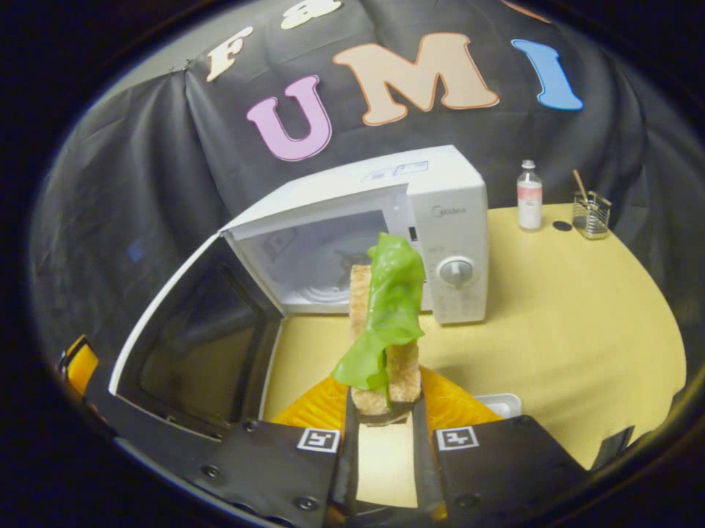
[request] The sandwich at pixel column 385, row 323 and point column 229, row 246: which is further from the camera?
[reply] point column 229, row 246
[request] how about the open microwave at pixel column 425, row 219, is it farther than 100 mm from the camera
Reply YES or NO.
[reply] YES
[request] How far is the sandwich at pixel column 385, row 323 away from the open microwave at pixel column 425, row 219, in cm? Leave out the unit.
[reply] 16.3
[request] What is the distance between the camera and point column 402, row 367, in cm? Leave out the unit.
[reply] 10.8
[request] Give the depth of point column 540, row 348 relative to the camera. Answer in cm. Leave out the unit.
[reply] 23.7
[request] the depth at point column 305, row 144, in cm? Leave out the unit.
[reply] 62.2
